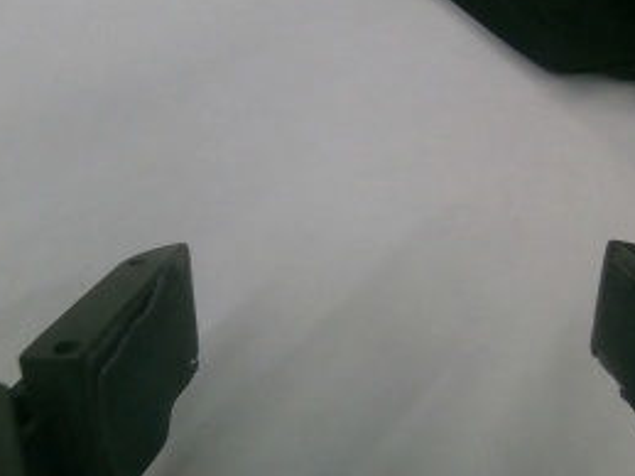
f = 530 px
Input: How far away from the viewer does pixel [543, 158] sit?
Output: Around 161 millimeters
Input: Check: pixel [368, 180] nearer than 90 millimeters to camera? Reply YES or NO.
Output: NO
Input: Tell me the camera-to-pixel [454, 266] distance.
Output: Around 140 millimeters
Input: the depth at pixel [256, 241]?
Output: Around 135 millimeters
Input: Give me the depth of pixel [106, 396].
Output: Around 66 millimeters
